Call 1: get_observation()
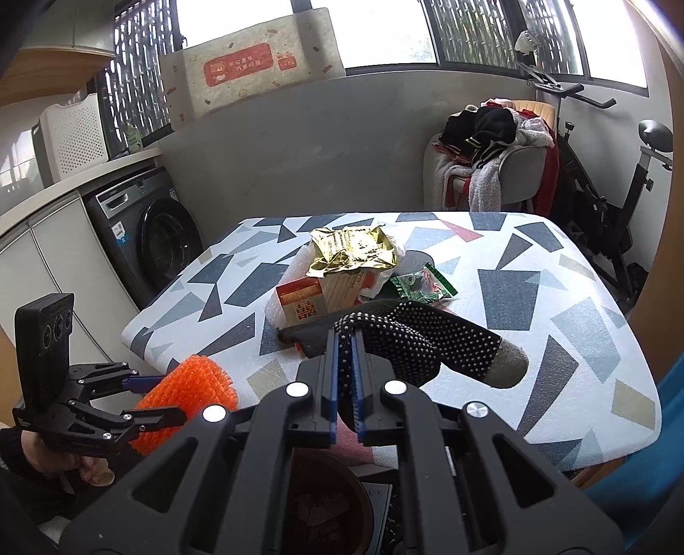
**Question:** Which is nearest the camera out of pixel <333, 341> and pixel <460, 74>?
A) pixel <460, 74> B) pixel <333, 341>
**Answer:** B

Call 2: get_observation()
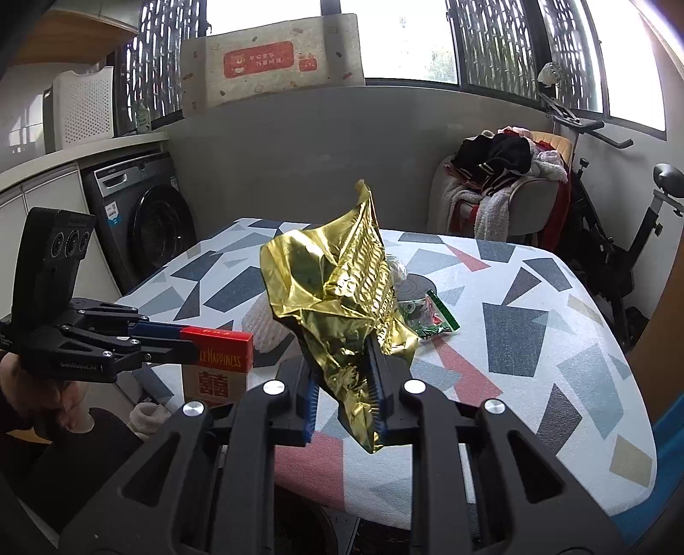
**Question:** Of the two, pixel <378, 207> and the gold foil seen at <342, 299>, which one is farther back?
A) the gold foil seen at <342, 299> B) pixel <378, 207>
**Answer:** B

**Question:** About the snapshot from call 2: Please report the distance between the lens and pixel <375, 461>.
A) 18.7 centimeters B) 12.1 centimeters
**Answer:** A

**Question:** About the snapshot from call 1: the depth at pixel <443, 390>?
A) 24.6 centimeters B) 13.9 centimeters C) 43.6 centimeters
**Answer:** A

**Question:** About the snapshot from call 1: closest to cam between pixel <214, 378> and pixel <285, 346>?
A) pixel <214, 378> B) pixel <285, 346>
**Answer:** A

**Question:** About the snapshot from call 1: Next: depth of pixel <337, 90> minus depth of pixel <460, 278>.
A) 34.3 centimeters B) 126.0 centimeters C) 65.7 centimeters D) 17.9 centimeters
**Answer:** C

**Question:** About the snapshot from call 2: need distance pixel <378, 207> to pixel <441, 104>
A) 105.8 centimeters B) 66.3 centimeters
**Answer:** B

